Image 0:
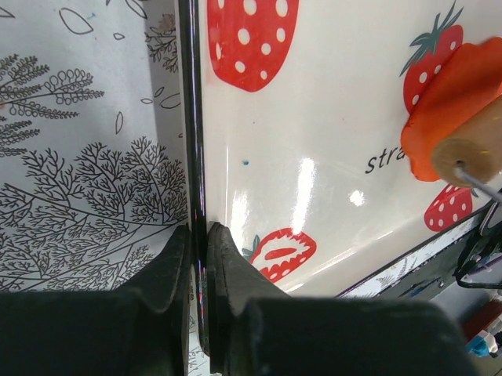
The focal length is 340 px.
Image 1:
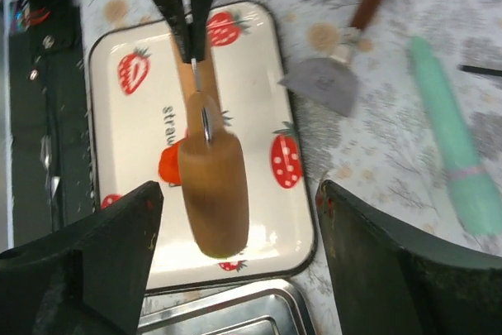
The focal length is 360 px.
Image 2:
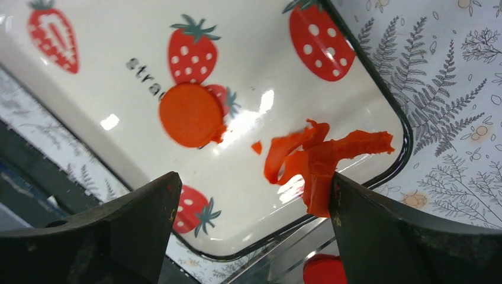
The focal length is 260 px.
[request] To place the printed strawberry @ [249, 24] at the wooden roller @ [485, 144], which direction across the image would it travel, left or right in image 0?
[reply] right
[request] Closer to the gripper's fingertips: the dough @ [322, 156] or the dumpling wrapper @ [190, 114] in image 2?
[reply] the dough
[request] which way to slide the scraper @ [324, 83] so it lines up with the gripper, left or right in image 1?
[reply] left
